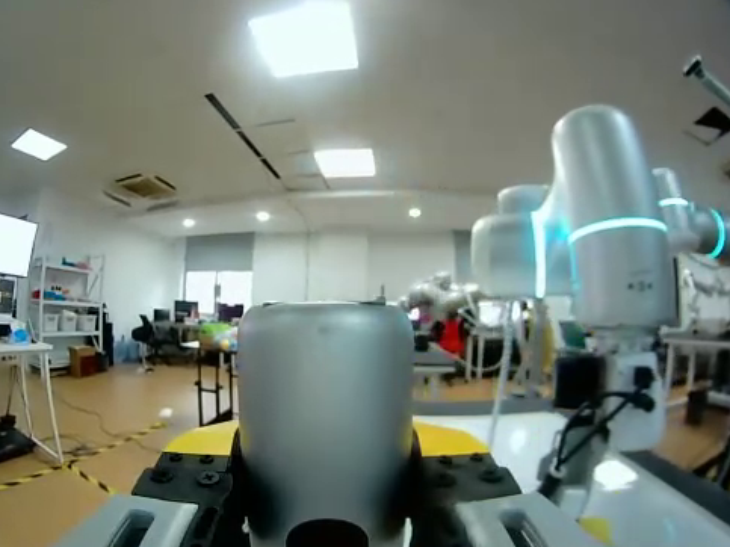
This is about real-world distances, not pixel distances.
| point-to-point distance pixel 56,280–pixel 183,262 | 2.62 meters |
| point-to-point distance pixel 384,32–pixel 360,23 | 0.17 meters |
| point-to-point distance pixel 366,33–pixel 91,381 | 4.48 meters |
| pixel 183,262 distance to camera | 5.34 meters |
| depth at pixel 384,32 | 1.58 meters |
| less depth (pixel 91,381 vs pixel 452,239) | Pixel 91,381 |
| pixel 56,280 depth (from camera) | 2.88 meters |
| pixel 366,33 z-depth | 1.59 meters |
